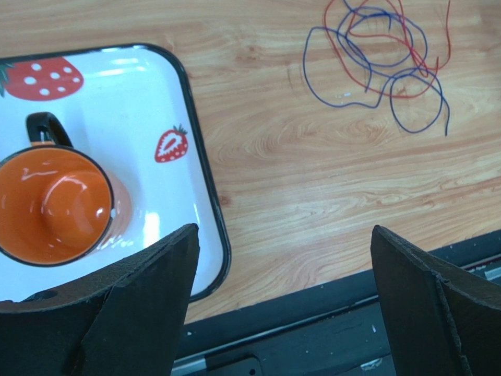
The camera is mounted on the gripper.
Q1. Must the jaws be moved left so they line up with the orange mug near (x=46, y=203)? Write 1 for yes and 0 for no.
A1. 1

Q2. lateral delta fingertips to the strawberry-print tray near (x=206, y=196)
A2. 8.4 centimeters left

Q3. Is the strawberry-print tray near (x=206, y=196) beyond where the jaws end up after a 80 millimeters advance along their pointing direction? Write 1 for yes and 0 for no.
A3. 1

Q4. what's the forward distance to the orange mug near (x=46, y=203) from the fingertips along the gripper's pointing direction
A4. ~10.6 centimeters

